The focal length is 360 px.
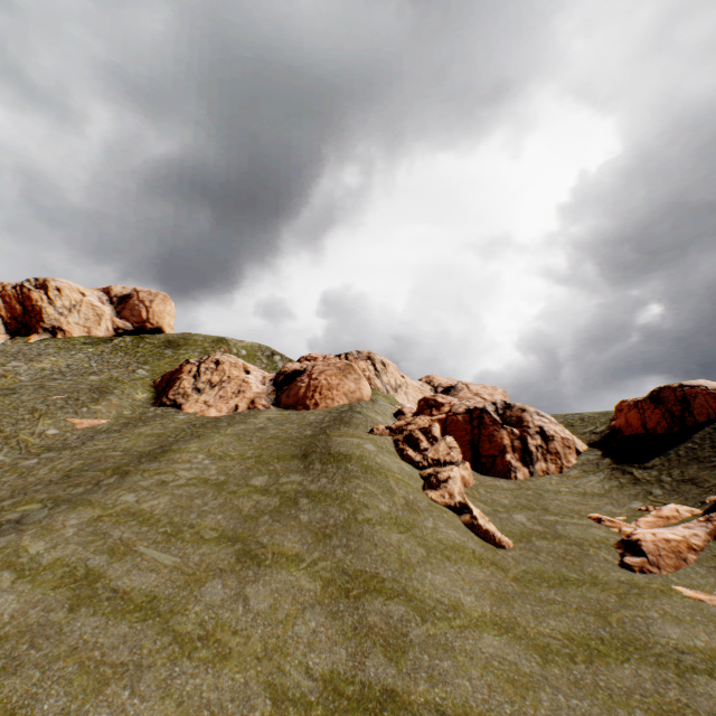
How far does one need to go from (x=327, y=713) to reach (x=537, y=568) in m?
9.19

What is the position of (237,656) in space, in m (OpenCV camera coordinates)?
(-2.92, 7.23, 8.68)

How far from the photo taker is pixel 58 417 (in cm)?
2856

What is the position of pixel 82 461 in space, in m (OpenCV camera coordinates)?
(-15.71, 5.89, 20.39)

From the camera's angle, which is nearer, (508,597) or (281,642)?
(281,642)

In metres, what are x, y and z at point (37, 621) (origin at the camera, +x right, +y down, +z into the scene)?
(-8.09, 6.65, 9.04)

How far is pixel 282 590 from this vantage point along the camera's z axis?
10.8 meters

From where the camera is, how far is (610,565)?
43.9 feet

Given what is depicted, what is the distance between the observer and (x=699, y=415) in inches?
917

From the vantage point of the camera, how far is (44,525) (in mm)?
13023

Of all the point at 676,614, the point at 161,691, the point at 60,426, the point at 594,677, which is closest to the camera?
the point at 161,691

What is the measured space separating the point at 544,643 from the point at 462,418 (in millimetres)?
18606

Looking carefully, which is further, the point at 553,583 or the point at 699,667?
the point at 553,583

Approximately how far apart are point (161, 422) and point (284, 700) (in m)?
25.4

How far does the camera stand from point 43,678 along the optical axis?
7.66 m

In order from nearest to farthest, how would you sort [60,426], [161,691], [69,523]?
[161,691], [69,523], [60,426]

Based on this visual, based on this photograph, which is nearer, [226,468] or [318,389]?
[226,468]

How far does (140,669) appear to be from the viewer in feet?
26.3

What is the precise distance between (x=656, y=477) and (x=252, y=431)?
976 inches

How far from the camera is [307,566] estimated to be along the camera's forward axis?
1178 cm

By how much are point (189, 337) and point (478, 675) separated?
63.4m

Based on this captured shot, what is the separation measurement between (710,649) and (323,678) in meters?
9.99

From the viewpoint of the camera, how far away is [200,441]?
22562mm
